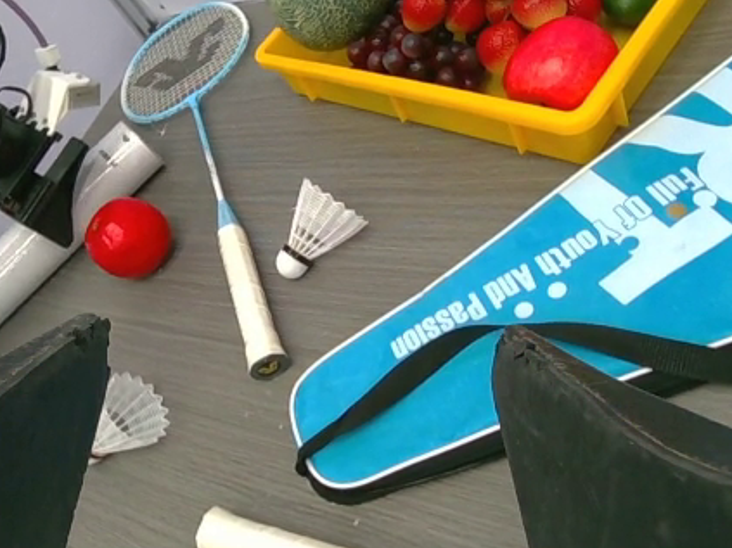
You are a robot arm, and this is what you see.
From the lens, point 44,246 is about seventy centimetres away.
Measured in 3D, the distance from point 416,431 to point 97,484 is twenty-eight centimetres.
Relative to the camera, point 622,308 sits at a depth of forty-one centimetres.
